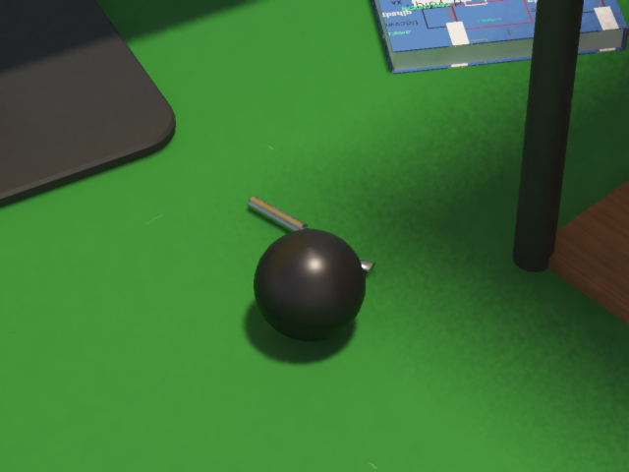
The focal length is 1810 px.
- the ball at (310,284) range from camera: 34.8 inches
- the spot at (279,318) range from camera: 35.2 inches
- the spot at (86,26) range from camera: 43.0 inches
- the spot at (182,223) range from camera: 38.8 inches
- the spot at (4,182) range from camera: 39.2 inches
